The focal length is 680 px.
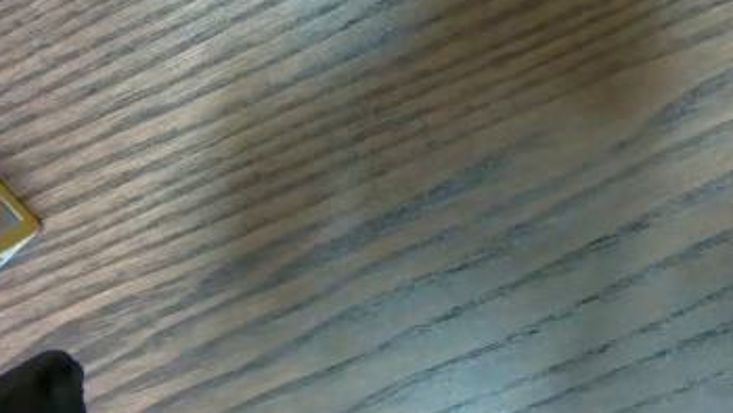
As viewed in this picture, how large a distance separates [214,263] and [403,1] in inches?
2.82

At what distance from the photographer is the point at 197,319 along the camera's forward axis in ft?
0.538

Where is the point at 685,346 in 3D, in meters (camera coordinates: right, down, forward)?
(0.071, 0.031, 0.147)

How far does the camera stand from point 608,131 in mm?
134

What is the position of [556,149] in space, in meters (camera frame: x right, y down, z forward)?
(0.039, -0.012, 0.137)

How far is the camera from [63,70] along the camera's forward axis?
5.85 inches

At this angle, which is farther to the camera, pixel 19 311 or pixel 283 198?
pixel 19 311

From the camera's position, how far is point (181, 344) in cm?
16.7

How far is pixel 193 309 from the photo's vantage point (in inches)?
6.43

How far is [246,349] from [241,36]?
0.235 feet

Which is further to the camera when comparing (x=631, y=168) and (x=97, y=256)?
(x=97, y=256)

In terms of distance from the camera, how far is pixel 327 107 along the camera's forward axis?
5.58 inches

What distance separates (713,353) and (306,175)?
0.321 ft

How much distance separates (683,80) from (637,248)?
0.121 feet

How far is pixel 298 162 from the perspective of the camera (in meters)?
0.147

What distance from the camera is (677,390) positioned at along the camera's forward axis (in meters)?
0.151

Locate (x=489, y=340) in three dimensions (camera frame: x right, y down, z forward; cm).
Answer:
(2.8, 3.0, 15.4)

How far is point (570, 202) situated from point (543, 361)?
0.126 ft

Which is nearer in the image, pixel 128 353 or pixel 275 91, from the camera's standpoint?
pixel 275 91

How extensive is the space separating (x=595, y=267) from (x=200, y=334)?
0.299 feet

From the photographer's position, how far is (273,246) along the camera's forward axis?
15.4 cm
